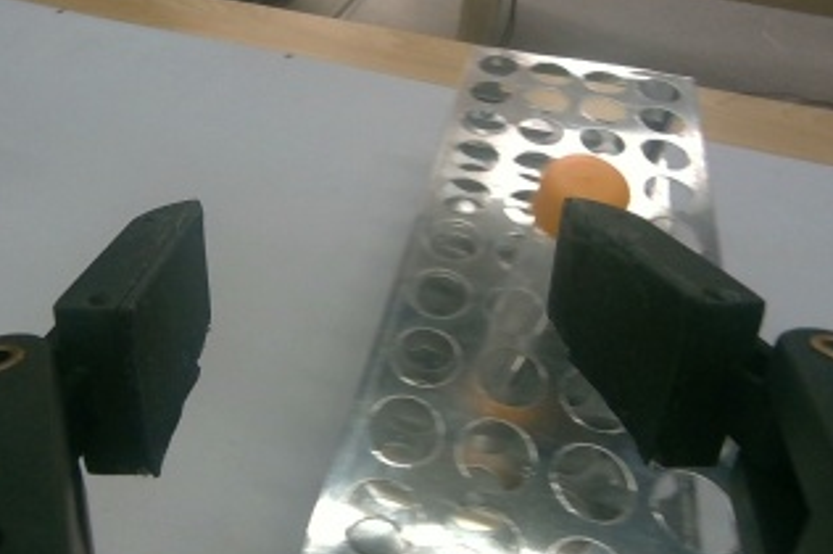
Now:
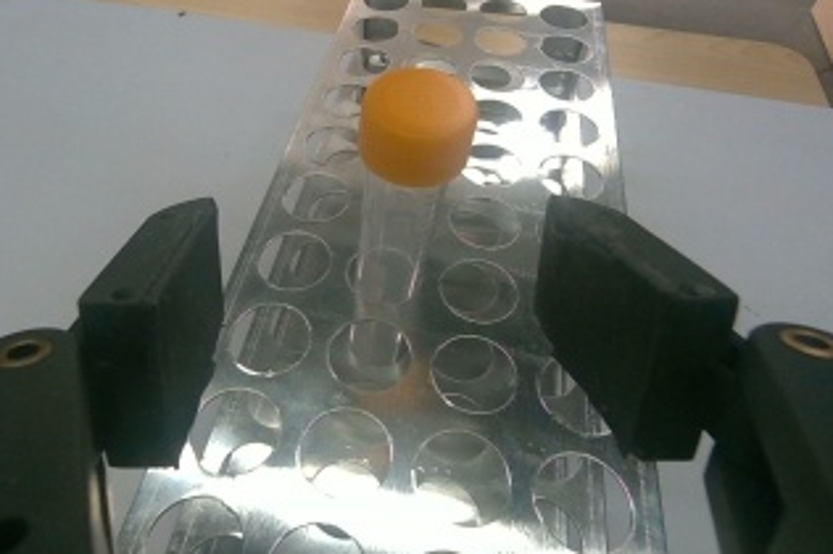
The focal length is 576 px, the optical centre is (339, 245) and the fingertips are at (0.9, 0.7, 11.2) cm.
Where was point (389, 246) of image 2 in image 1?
[522, 287]
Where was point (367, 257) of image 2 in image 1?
[508, 296]
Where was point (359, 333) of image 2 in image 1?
[498, 358]
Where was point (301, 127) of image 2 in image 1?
[436, 179]
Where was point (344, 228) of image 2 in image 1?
[477, 267]
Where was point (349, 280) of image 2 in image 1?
[486, 313]
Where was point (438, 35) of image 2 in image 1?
[547, 100]
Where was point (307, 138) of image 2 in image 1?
[439, 188]
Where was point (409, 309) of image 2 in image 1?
[539, 341]
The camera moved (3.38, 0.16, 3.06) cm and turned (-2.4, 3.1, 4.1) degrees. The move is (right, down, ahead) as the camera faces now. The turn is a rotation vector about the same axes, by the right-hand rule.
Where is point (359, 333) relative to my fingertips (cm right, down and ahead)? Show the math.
Same point in image 1: (498, 358)
Lens distortion: small
Corrected for the turn = (498, 358) rotated by (2.4, -3.1, -4.1) degrees = (471, 322)
Shift in x = 471 - 359 = 112 px
Pixels from centre = 471 - 339 = 132 px
Depth = (focal length * move right - pixels from centre * move ahead) / shift = (576 * 3.38 - 132 * 3.06) / 112 = (1946.88 - 403.92) / 112 = 1542.96 / 112 = 13.8 cm
Right of the camera = (x - centre x) * depth / focal length = (359 - 339) * 13.8 / 576 = 0.5 cm
Down from the camera = (y - centre y) * depth / focal length = (333 - 245) * 13.8 / 576 = 2.1 cm
From the fingertips = (right, down, depth) - fingertips = (0.5, 2.1, 13.8) - (0.9, 0.7, 11.2) = (-0.4, 1.4, 2.6) cm
Is that point where the fingertips would close? no
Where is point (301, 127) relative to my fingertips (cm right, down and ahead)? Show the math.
Same point in image 1: (436, 179)
Lens distortion: small
Corrected for the turn = (436, 179) rotated by (2.4, -3.1, -4.1) degrees = (399, 149)
Shift in x = 399 - 301 = 98 px
Pixels from centre = 399 - 339 = 60 px
Depth = (focal length * move right - pixels from centre * move ahead) / shift = (576 * 3.38 - 60 * 3.06) / 98 = (1946.88 - 183.6) / 98 = 1763.28 / 98 = 18.0 cm
Right of the camera = (x - centre x) * depth / focal length = (301 - 339) * 18.0 / 576 = -1.2 cm
Down from the camera = (y - centre y) * depth / focal length = (127 - 245) * 18.0 / 576 = -3.7 cm
From the fingertips = (right, down, depth) - fingertips = (-1.2, -3.7, 18.0) - (0.9, 0.7, 11.2) = (-2.1, -4.4, 6.8) cm
Is that point where the fingertips would close? no
